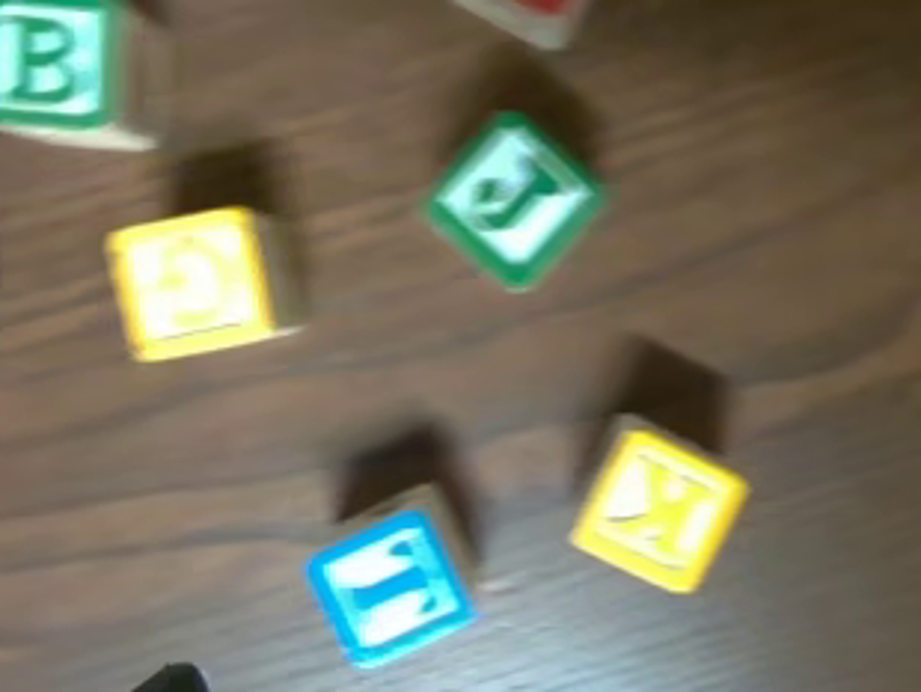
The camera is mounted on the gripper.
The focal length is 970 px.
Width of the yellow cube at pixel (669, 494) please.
The physical width of the yellow cube at pixel (669, 494) comes out to 0.032 m.
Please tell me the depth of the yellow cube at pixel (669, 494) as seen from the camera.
In camera coordinates, the yellow cube at pixel (669, 494) has a depth of 0.222 m.
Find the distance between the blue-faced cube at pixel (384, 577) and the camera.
The distance from the camera to the blue-faced cube at pixel (384, 577) is 0.223 m.
